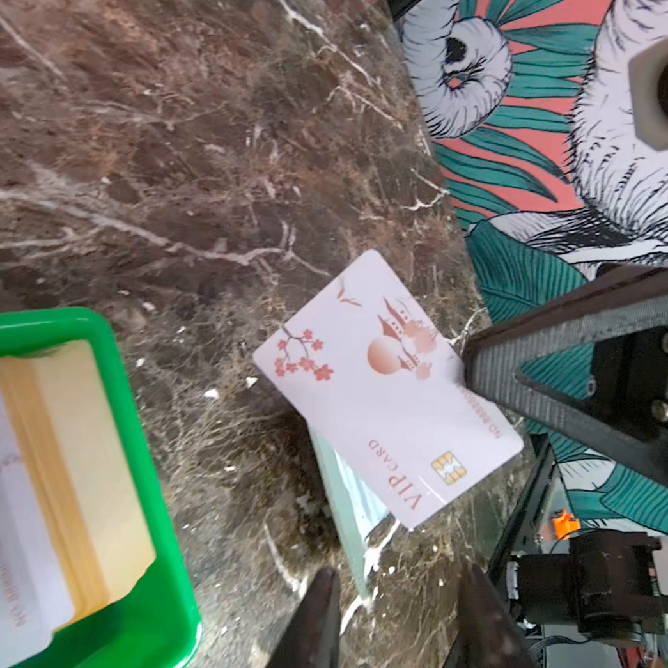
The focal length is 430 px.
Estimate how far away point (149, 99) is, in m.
0.261
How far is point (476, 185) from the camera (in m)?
0.722
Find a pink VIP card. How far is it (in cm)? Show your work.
Position in the image: (358, 360)
Edges: (310, 301), (473, 485)
Size in the image = √((473 − 310)² + (485 − 301)²) = 246 px
Actual size ≈ 8.4 cm
Depth = focal length × actual size ÷ size in the image = 430 × 8.4 ÷ 246 = 14.7 cm
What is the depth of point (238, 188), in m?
0.302
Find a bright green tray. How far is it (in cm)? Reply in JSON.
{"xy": [111, 659], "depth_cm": 16.1}
